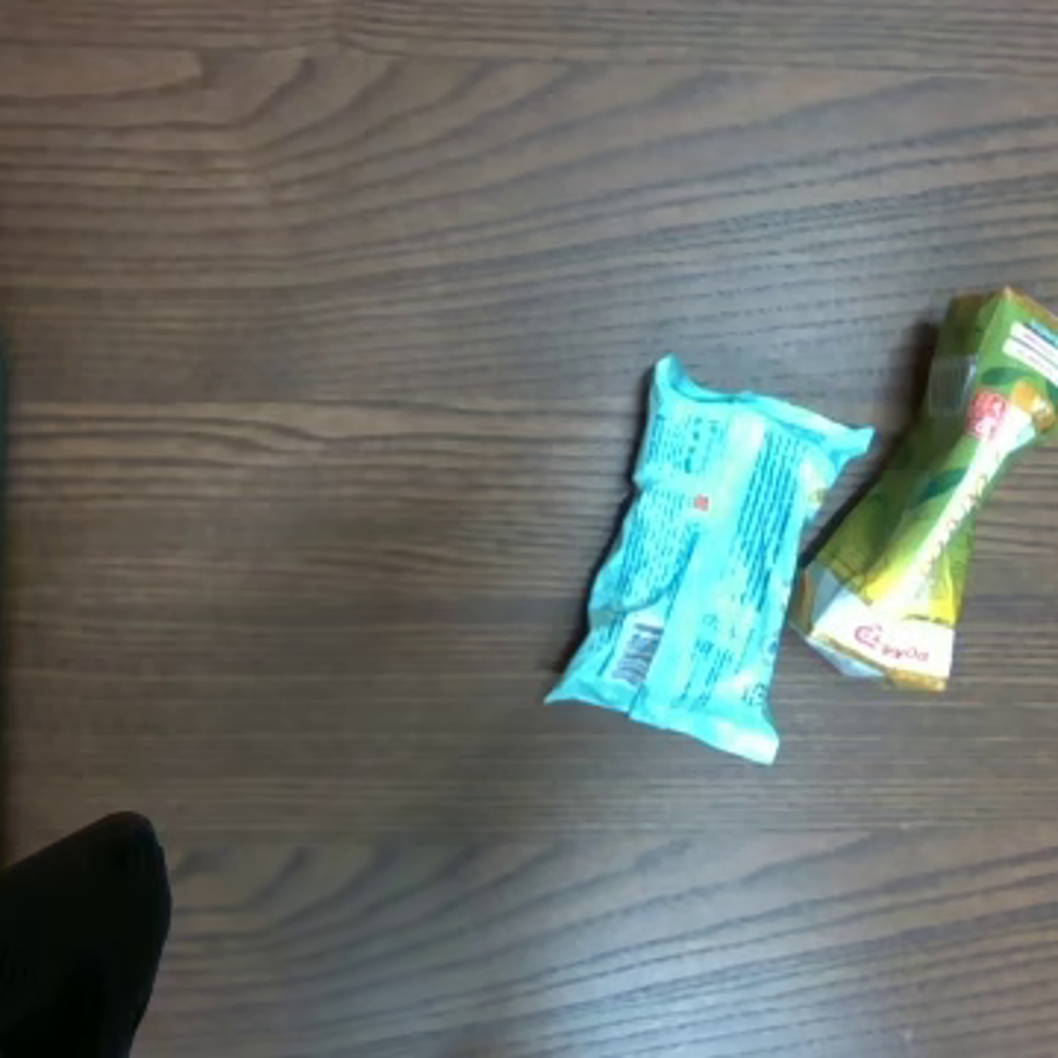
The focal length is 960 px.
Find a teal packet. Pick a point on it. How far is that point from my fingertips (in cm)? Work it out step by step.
Where the fingertips would meet: pixel (639, 869), depth ≈ 9.5 cm
Teal packet: pixel (742, 465), depth ≈ 32.6 cm
Forward = object depth − fingertip depth = 32.6 − 9.5 = 23.1 cm
Right of the fingertips ≈ 3.3 cm
Down from the fingertips ≈ -5.6 cm
Total distance = √(forward² + right² + down²) = √(23.1² + 3.3² + (-5.6)²) = 24.0 cm
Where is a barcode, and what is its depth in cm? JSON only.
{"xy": [642, 645], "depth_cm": 32.9}
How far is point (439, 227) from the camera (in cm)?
34.2
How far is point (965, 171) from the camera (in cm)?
35.4
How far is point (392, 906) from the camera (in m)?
0.35
